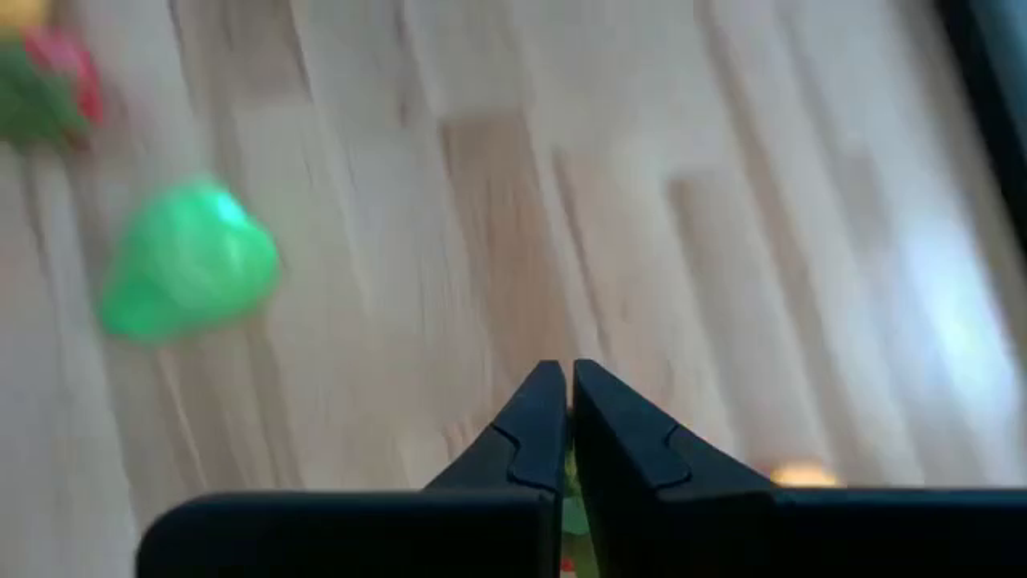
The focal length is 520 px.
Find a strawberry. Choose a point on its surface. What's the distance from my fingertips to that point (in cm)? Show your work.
Where the fingertips would meet: pixel (574, 376), depth ≈ 10.9 cm
Strawberry: pixel (52, 106), depth ≈ 16.3 cm
Forward = object depth − fingertip depth = 16.3 − 10.9 = 5.4 cm
Right of the fingertips ≈ -16.0 cm
Down from the fingertips ≈ -7.6 cm
Straight-line distance = √(forward² + right² + down²) = √(5.4² + (-16.0)² + (-7.6)²) = 18.5 cm
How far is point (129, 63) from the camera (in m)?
0.190
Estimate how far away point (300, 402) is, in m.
0.188
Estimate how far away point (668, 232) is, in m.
0.228
